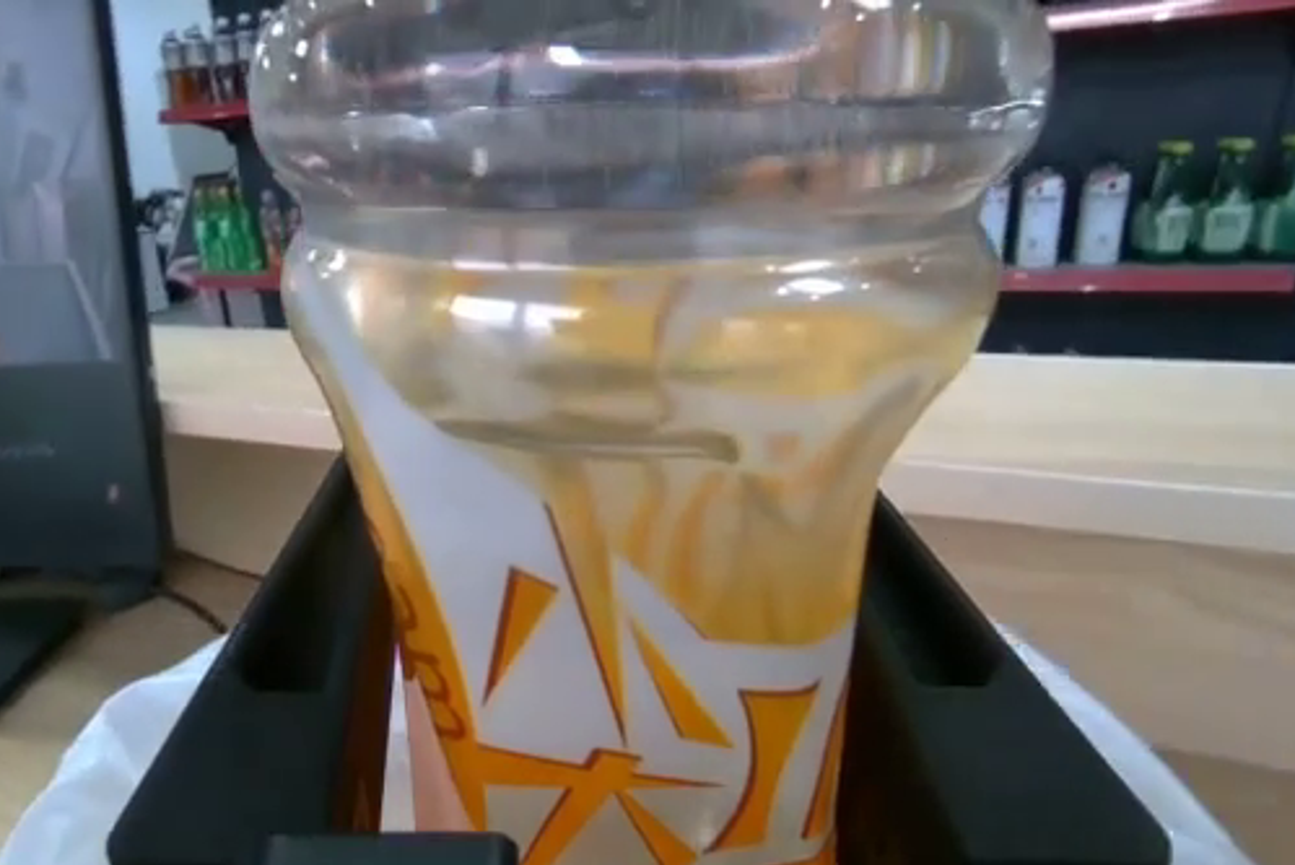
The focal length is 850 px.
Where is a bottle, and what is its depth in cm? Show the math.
Position in the image: (1161, 235)
Endpoints: (1162, 144), (1162, 261)
Size in pixels = 261 - 144 = 117 px
Actual size ~ 20.0 cm
Depth = focal length * actual size / size in pixels = 850 * 20.0 / 117 = 145.3 cm
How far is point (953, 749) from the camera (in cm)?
7.3
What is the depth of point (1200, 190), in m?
1.441
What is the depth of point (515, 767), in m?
0.086
